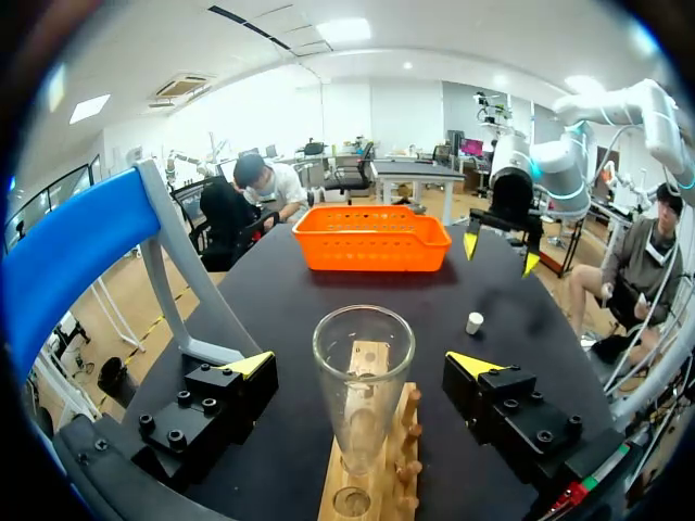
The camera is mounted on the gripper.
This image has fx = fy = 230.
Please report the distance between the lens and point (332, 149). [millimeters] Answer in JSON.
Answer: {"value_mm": 3683}
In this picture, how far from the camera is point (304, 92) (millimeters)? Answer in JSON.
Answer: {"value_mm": 3904}
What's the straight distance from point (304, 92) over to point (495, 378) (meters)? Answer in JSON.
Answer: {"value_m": 5.719}
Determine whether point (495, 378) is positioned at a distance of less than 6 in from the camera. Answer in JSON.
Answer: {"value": true}
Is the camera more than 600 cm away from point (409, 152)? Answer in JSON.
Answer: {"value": false}
